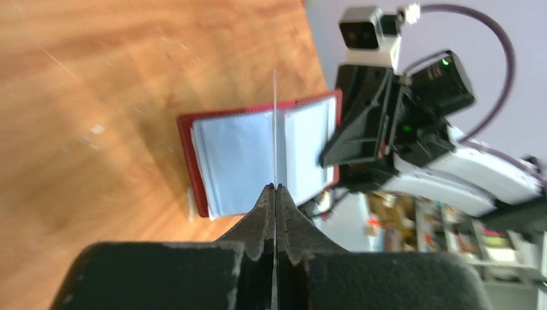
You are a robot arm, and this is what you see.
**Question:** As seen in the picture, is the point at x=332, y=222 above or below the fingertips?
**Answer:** below

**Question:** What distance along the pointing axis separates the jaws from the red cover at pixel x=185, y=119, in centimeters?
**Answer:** 7.8 centimetres

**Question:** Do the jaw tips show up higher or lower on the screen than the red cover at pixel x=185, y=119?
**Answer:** lower

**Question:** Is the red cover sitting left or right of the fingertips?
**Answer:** left

